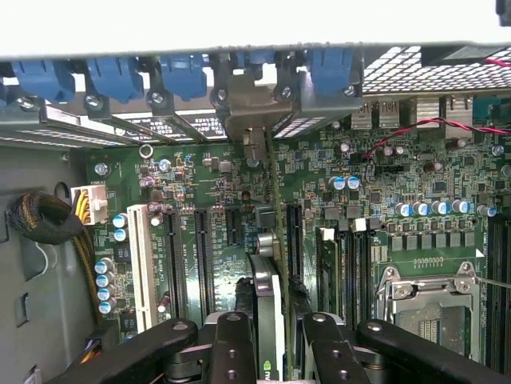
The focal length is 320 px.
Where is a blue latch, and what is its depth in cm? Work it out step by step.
Location: (112, 76)
Edge pixels: (92, 83), (140, 76)
Apparent span = √((140 − 92)² + (83 − 76)²) = 49 px
Real span ≈ 1.3 cm
Depth = focal length × real span ÷ apparent span = 320 × 1.3 ÷ 49 = 8.5 cm
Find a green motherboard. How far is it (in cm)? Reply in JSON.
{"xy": [200, 168], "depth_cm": 21.0}
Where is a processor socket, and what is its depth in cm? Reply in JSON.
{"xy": [428, 296], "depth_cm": 21.9}
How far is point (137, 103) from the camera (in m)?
0.102
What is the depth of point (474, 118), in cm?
20.8
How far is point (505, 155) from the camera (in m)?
0.218
